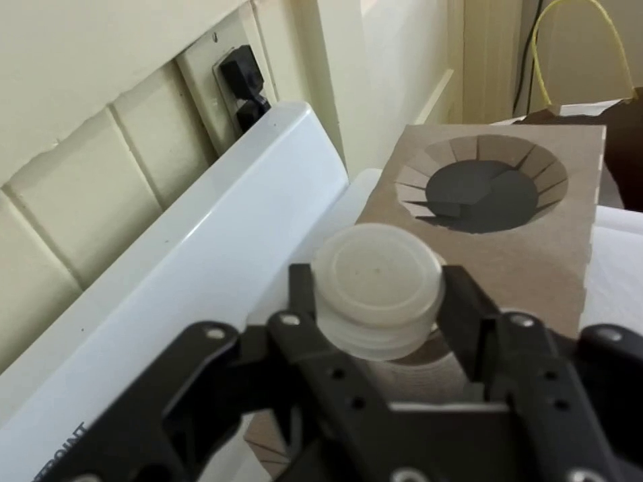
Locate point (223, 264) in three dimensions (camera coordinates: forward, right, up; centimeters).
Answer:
(33.2, -6.7, -1.6)

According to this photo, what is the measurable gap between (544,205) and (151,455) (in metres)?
0.23

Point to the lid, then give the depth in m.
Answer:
[378,283], 0.164 m

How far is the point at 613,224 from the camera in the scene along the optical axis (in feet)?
1.09

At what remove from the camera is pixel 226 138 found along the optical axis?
0.40 meters

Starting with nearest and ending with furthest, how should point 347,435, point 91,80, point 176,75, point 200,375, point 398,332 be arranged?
1. point 347,435
2. point 200,375
3. point 398,332
4. point 91,80
5. point 176,75

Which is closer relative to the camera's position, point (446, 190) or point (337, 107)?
point (446, 190)

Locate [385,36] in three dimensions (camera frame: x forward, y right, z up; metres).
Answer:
(0.967, 0.122, 0.394)

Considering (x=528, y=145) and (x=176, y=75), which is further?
(x=176, y=75)

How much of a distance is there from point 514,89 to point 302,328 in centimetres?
164.0

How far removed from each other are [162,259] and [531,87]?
1.56 meters

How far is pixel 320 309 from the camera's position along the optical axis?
0.17 metres

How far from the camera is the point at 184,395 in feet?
0.31

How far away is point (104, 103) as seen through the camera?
28.0cm

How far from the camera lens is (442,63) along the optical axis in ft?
4.45

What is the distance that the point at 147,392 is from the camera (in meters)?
0.09

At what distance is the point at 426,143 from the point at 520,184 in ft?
0.19

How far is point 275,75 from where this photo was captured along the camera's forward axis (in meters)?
0.46
